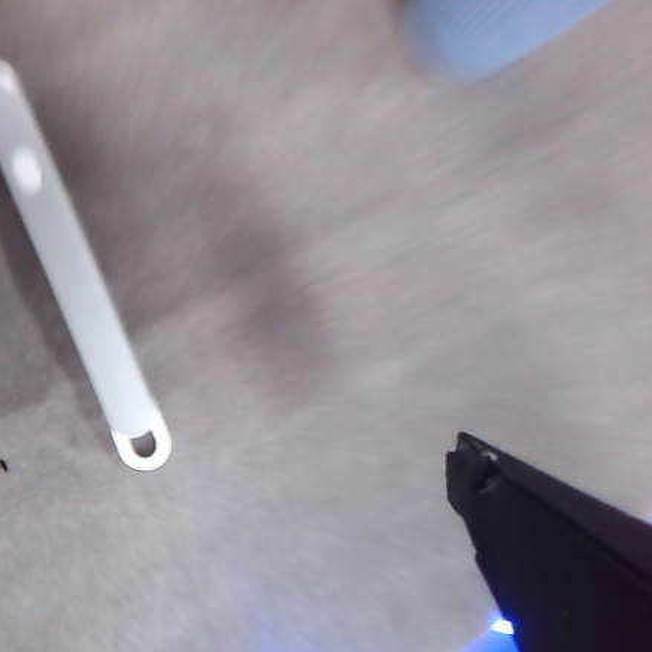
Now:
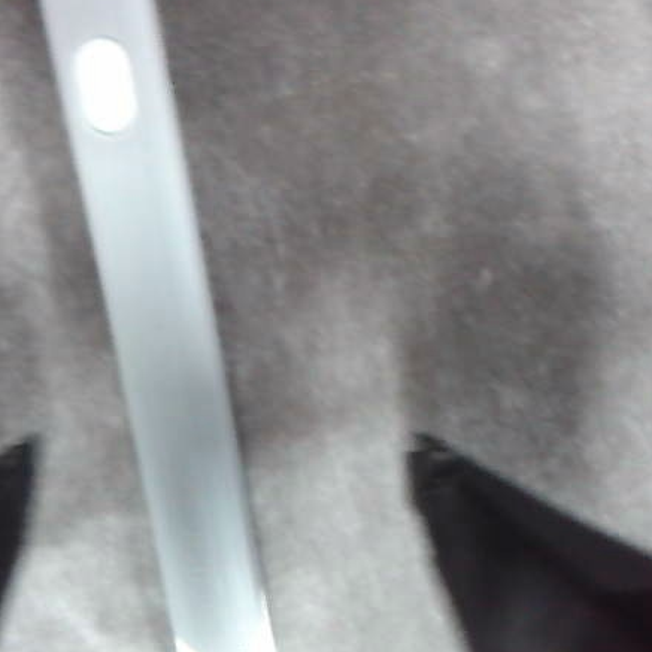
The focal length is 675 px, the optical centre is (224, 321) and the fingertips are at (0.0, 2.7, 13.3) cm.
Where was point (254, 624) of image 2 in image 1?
[152, 416]
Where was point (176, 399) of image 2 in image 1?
[81, 284]
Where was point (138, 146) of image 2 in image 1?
[46, 195]
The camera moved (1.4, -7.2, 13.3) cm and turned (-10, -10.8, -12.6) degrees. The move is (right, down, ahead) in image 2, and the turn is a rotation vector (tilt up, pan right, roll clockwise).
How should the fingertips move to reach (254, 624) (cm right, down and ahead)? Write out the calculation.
Match in image 1: (152, 416)
Lens distortion: small
With the camera's turn undone = (152, 416) rotated by (10, 10.8, 12.6) degrees = (273, 294)
Parallax in y = 294 - 624 = -330 px
Pixels from centre = 294 - 321 = -27 px
Depth = (focal length * move down - pixels from centre * move ahead) / parallax = (675 * (-7.2) - (-27) * 13.3) / (-330) = (-4860 - (-359.1)) / (-330) = -4500.9 / (-330) = 13.6 cm
Right of the camera = (x - centre x) * depth / focal length = (254 - 224) * 13.6 / 675 = 0.6 cm
Down from the camera = (y - centre y) * depth / focal length = (624 - 321) * 13.6 / 675 = 6.1 cm
From the fingertips = (right, down, depth) - fingertips = (0.6, 6.1, 13.6) - (0.0, 2.7, 13.3) = (0.6, 3.4, 0.3) cm
Would closing now pinch that exact spot? no
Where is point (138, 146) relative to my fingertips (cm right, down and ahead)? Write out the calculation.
Match in image 1: (46, 195)
Lens distortion: small
With the camera's turn undone = (46, 195) rotated by (10, 10.8, 12.6) degrees = (216, 50)
Parallax in y = 50 - 146 = -96 px
Pixels from centre = 50 - 321 = -271 px
Depth = (focal length * move down - pixels from centre * move ahead) / parallax = (675 * (-7.2) - (-271) * 13.3) / (-96) = (-4860 - (-3604.3)) / (-96) = -1255.7 / (-96) = 13.1 cm
Right of the camera = (x - centre x) * depth / focal length = (138 - 224) * 13.1 / 675 = -1.7 cm
Down from the camera = (y - centre y) * depth / focal length = (146 - 321) * 13.1 / 675 = -3.4 cm
From the fingertips = (right, down, depth) - fingertips = (-1.7, -3.4, 13.1) - (0.0, 2.7, 13.3) = (-1.7, -6.1, -0.2) cm
Would closing now pinch that exact spot? no
